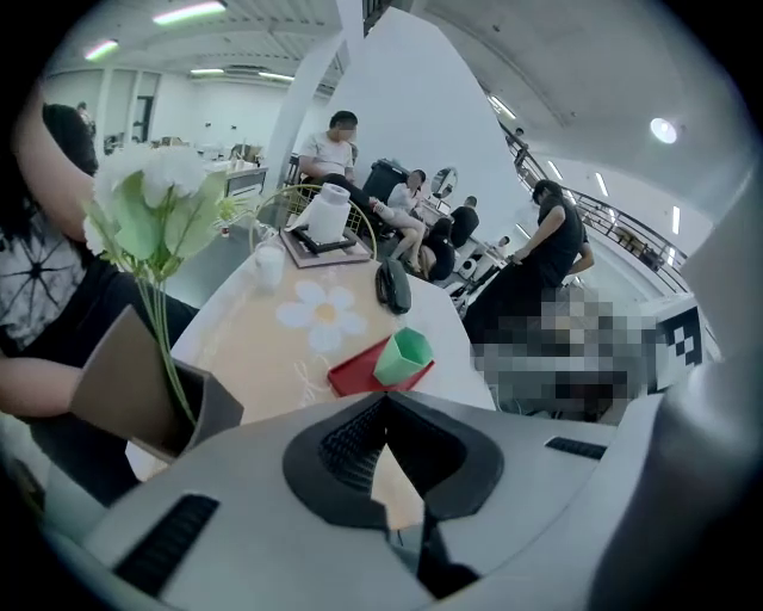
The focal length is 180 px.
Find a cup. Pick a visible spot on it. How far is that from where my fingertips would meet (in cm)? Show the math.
Where the fingertips would meet: at (395, 386), depth ≈ 11.0 cm
Cup: at (407, 363), depth ≈ 24.3 cm
Forward = object depth - fingertip depth = 24.3 - 11.0 = 13.3 cm
Right of the fingertips ≈ 2.6 cm
Down from the fingertips ≈ 2.9 cm
Straight-line distance = √(forward² + right² + down²) = √(13.3² + 2.6² + 2.9²) = 13.9 cm
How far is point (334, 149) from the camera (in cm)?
124.7
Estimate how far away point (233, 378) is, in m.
0.19
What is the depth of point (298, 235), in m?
0.42
